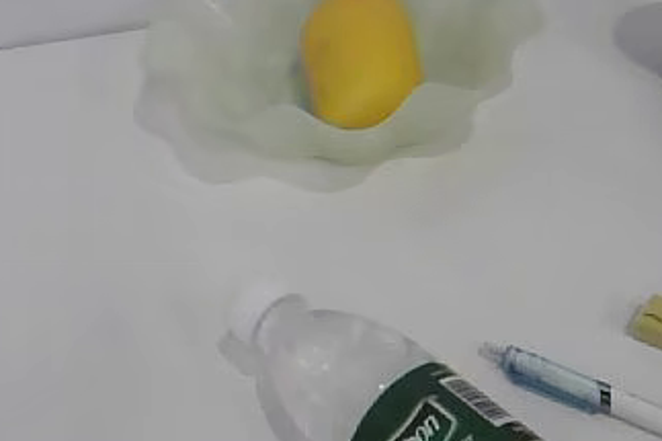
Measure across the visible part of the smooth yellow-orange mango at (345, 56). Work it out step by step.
Real span ≈ 6.2 cm
Endpoints: (305, 65), (415, 43)
Span in the image = √((415 - 305)² + (65 - 43)²) = 112 px
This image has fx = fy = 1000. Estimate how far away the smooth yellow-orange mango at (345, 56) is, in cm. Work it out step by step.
Distance = focal length × real span / span in the image = 1000 × 6.2 / 112 = 55.4 cm
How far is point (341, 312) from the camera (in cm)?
48.0
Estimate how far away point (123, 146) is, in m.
0.57
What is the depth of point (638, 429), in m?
0.43
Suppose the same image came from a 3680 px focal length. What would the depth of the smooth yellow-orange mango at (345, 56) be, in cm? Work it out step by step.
Distance = focal length × real span / span in the image = 3680 × 6.2 / 112 = 203.7 cm
